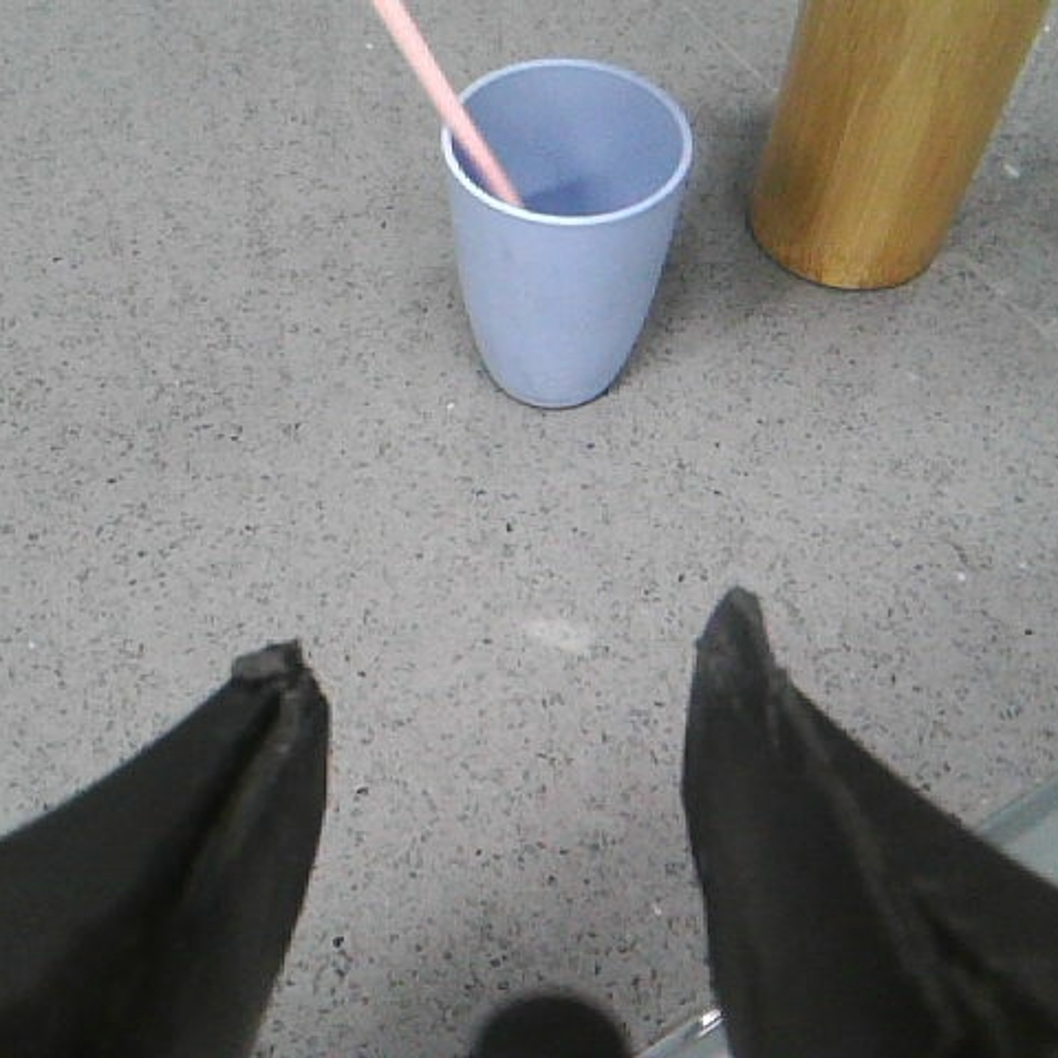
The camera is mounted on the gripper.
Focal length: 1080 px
gripper aperture needed for the blue cup at pixel (x=560, y=274) in m?
Answer:
0.070 meters
Roughly how long would you say the blue cup at pixel (x=560, y=274) is in m?
Answer:
0.115 meters
the depth at the cylinder at pixel (x=893, y=89) in m?
Answer:
0.375 meters
Give an estimate of the distance between the blue cup at pixel (x=560, y=274) and the cylinder at pixel (x=893, y=89). (Unit: m)
Answer:
0.142 meters
